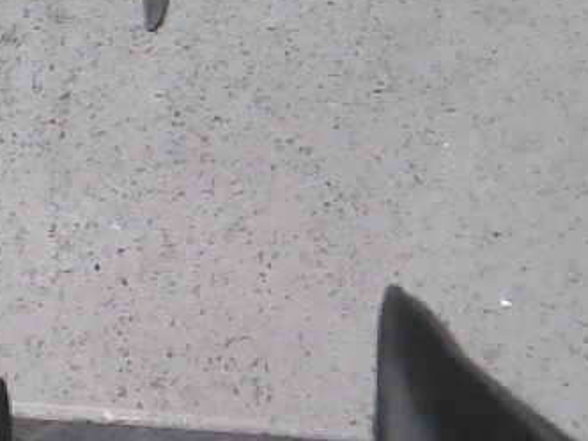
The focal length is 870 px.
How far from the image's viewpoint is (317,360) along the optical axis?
28.1 cm

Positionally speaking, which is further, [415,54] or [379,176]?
[415,54]

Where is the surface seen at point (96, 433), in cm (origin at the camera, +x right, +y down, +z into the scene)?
(-5.9, 6.4, 26.2)

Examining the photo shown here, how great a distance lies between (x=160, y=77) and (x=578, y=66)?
17.1 cm

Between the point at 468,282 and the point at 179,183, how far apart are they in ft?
0.338

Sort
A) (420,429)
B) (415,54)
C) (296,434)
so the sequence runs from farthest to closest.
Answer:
(415,54) > (296,434) > (420,429)

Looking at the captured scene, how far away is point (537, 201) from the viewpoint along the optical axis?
1.084ft

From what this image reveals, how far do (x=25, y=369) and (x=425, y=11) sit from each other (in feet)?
0.722

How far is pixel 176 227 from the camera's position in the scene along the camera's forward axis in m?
0.294

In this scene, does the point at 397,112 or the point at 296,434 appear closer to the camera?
the point at 296,434

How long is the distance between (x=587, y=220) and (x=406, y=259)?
0.071 metres

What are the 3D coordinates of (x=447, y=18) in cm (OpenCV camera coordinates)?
(6.4, -8.5, 37.1)

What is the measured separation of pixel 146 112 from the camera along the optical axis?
31.6 centimetres

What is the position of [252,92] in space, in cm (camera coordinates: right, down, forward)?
(-1.6, -4.8, 33.0)

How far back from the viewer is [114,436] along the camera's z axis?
26.5cm

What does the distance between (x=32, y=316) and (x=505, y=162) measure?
18.1cm

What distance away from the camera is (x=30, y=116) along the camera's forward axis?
0.304m

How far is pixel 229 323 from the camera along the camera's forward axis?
280mm

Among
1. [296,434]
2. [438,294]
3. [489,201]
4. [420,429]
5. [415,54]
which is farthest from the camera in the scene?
[415,54]

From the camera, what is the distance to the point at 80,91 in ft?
1.031

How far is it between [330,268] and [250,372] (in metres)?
0.047

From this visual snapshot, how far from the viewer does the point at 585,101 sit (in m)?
0.361

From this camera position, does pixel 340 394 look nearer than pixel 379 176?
Yes
